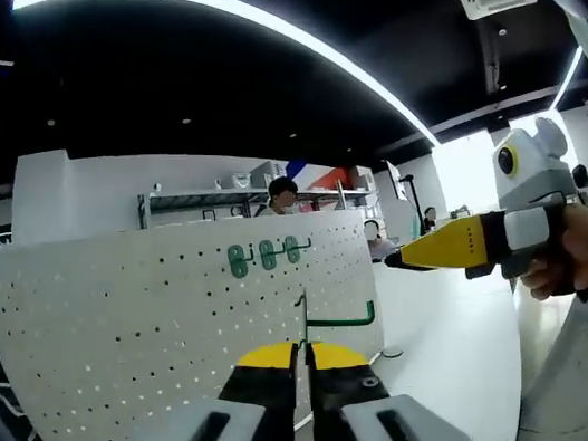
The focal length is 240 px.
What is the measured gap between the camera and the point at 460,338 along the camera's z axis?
0.418m

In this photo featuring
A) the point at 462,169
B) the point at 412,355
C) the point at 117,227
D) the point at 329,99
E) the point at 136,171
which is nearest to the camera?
the point at 412,355

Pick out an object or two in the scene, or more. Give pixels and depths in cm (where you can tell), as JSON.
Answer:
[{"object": "white pegboard mounting plate", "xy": [161, 316], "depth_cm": 22.3}, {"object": "white bench", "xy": [460, 338], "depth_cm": 41.8}, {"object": "green hook assembly", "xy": [338, 323]}]

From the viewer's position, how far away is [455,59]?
2.129 meters

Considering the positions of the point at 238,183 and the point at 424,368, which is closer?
the point at 424,368

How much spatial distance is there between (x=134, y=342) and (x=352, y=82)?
3143 millimetres

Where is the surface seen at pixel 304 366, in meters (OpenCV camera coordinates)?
(0.016, 0.242, 0.339)

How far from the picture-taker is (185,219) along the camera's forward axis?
2.681 meters

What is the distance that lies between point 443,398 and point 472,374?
84 mm

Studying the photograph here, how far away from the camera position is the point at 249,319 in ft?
0.979

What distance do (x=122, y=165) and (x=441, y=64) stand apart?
433.0 cm

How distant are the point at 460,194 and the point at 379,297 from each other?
16.073 ft

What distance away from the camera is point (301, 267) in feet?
1.262

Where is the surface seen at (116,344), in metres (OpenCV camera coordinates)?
(-0.195, 0.131, 0.176)

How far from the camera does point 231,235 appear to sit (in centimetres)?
31.1

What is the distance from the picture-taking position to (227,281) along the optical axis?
29.0 centimetres

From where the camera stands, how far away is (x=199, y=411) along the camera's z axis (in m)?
0.047

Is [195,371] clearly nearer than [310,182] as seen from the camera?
Yes
